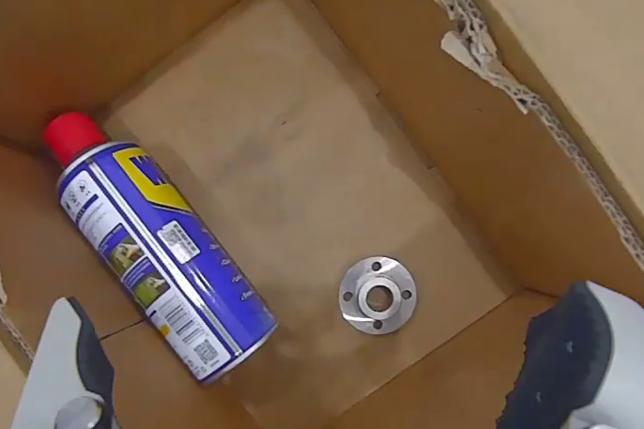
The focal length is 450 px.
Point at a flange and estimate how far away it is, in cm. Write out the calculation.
Location: (379, 293)
Edge pixels: (338, 295), (418, 295)
Apparent span = 418 - 338 = 80 px
Physical span: about 5.8 cm
Distance = focal length * physical span / apparent span = 450 * 5.8 / 80 = 32.6 cm
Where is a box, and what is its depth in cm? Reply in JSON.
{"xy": [578, 35], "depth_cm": 15.7}
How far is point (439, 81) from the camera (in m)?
0.223
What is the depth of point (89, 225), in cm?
27.2
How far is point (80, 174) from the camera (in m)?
0.265
